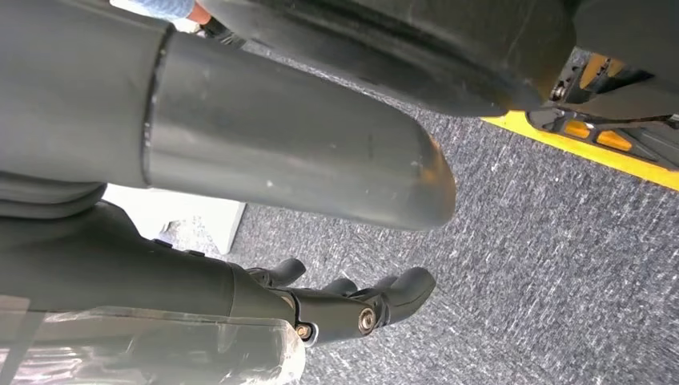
Q1. Based on this photo, what's the distance between the spot at (592, 237) and the spot at (496, 348) (centimeters)?
A1. 11

Q2. Work out how far the spot at (492, 315) is from the camera's viewpoint. Answer in centimeters.
A2. 26

Q3. i need the depth for the spot at (568, 369)
Answer in centimeters.
A3. 23

Q4. In terms of distance from the camera, does the spot at (475, 282) exceed the spot at (598, 278)? Yes or no?
A4. Yes.

Q5. Give the depth of the spot at (592, 237) relative to the camera. Answer in centimeters.
A5. 23

Q6. What distance is the spot at (496, 348) from the camera at (centimeters)?
A6. 26

Q7. How far off is the spot at (613, 220) from whoever took this picture (centimeters)?
A7. 22

